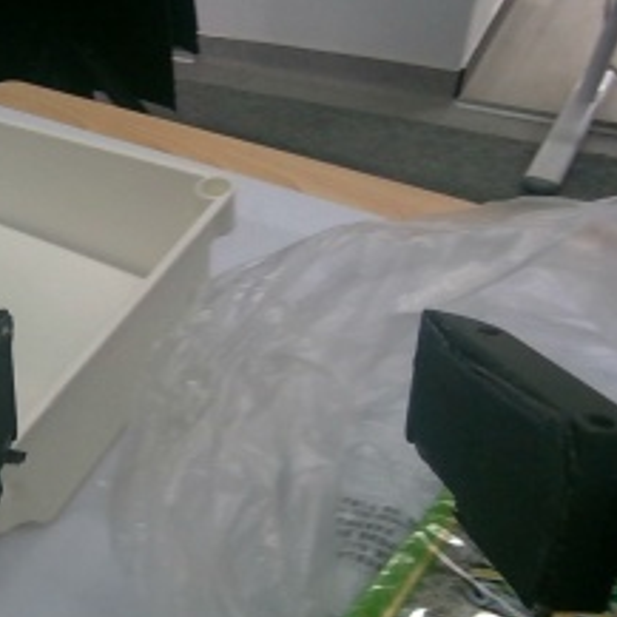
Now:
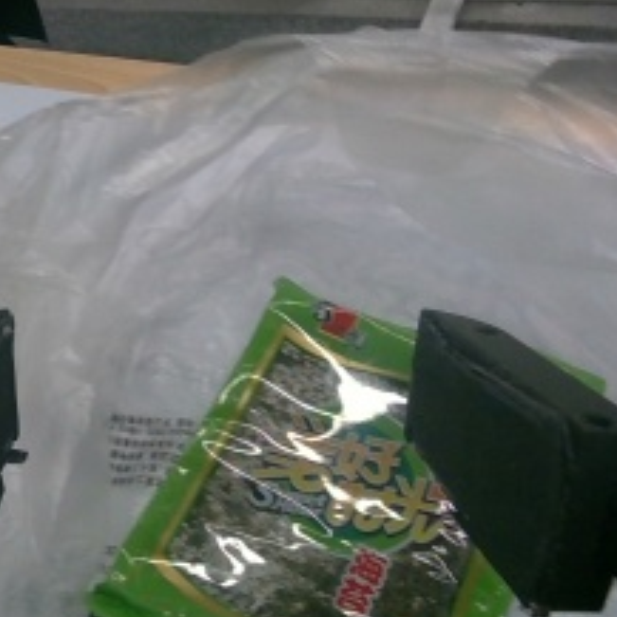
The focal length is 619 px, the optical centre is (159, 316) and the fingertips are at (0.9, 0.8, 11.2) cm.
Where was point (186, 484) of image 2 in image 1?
[408, 571]
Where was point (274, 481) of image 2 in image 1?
[489, 583]
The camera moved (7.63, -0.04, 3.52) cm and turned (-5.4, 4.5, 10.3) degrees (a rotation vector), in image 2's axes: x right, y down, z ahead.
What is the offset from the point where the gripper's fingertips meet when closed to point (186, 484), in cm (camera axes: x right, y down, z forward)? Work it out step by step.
Same point in image 1: (408, 571)
Lens distortion: small
Without the rotation = (408, 571) rotated by (5.4, -4.5, -10.3) degrees = (381, 458)
Parallax in x = 381 − 186 = 195 px
Pixels from centre = 381 − 159 = 222 px
Depth = (focal length × move right − pixels from centre × move ahead) / parallax = (619 × 7.63 − 222 × 3.52) / 195 = (4722.97 − 781.44) / 195 = 3941.53 / 195 = 20.2 cm
Right of the camera = (x − centre x) × depth / focal length = (186 − 159) × 20.2 / 619 = 0.9 cm
Down from the camera = (y − centre y) × depth / focal length = (484 − 316) × 20.2 / 619 = 5.5 cm
From the fingertips = (right, down, depth) − fingertips = (0.9, 5.5, 20.2) − (0.9, 0.8, 11.2) = (0.0, 4.7, 9.0) cm
Between the fingers? no
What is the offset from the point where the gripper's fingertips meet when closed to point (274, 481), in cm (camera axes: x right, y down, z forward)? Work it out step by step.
Same point in image 1: (489, 583)
Lens distortion: small
Without the rotation = (489, 583) rotated by (5.4, -4.5, -10.3) degrees = (454, 454)
Parallax in x = 454 − 274 = 180 px
Pixels from centre = 454 − 159 = 295 px
Depth = (focal length × move right − pixels from centre × move ahead) / parallax = (619 × 7.63 − 295 × 3.52) / 180 = (4722.97 − 1038.4) / 180 = 3684.57 / 180 = 20.5 cm
Right of the camera = (x − centre x) × depth / focal length = (274 − 159) × 20.5 / 619 = 3.8 cm
Down from the camera = (y − centre y) × depth / focal length = (481 − 316) × 20.5 / 619 = 5.5 cm
From the fingertips = (right, down, depth) − fingertips = (3.8, 5.5, 20.5) − (0.9, 0.8, 11.2) = (2.9, 4.7, 9.3) cm
Between the fingers? no
